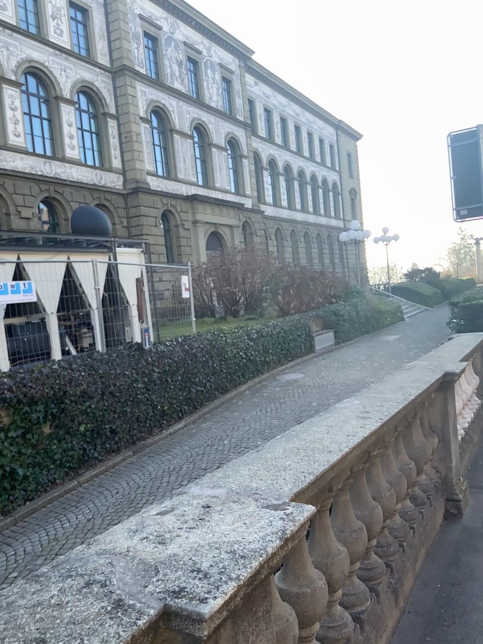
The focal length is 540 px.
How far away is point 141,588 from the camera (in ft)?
3.29

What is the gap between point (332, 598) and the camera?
6.88 feet

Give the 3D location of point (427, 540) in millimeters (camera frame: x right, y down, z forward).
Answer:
(1138, 1373, 3273)

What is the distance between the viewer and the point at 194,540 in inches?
46.2

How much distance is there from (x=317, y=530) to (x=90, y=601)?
4.12 feet

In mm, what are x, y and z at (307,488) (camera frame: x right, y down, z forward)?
(217, 566, 1761)

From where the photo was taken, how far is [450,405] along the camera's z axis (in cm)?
391

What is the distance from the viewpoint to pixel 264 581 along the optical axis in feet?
4.30

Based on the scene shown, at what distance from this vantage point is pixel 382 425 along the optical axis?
7.30 feet

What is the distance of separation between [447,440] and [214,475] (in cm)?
276

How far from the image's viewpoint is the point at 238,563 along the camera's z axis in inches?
42.4

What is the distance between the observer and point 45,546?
123 centimetres

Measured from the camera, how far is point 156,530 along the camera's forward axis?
48.6 inches

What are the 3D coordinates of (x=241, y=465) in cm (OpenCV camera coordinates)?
(0, 47, 168)
